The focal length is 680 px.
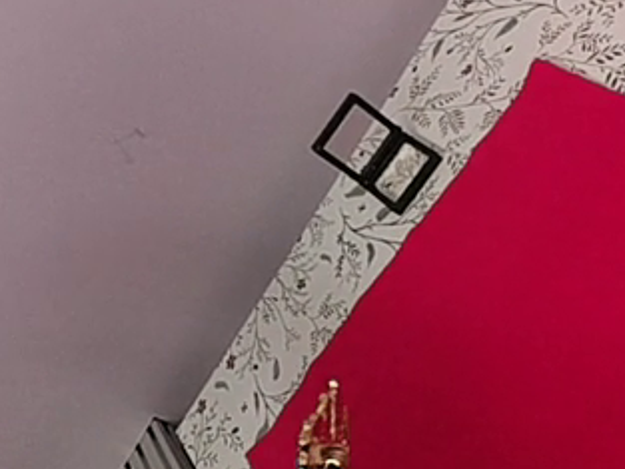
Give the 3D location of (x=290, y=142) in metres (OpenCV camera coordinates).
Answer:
(-0.025, -0.105, 0.777)

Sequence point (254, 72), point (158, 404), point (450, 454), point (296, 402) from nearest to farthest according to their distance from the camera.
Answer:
point (450, 454)
point (296, 402)
point (254, 72)
point (158, 404)

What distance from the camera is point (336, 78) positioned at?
30.64 inches

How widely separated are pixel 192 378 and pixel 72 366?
149 millimetres

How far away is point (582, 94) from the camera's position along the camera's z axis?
53.2 cm

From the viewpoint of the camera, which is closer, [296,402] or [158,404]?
[296,402]

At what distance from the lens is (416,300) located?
1.892ft

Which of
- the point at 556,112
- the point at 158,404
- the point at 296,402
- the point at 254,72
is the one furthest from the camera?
the point at 158,404

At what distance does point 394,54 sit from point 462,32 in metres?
0.121

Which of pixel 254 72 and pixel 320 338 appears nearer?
pixel 320 338

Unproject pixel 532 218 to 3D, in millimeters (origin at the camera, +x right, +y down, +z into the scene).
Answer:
(174, -12, 521)

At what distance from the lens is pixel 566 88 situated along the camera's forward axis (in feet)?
1.804

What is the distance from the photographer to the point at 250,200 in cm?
77.6

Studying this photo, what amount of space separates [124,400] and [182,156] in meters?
0.301

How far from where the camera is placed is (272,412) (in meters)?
0.653

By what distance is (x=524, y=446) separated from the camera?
1.428 ft

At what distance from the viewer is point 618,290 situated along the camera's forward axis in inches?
17.09

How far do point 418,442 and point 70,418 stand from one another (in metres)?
0.449

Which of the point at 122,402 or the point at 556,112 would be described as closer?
the point at 556,112

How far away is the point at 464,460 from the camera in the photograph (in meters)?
0.466

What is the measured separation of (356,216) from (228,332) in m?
0.233

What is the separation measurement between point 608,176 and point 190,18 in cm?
44.3

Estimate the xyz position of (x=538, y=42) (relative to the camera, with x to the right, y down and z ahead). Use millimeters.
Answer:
(214, -179, 604)
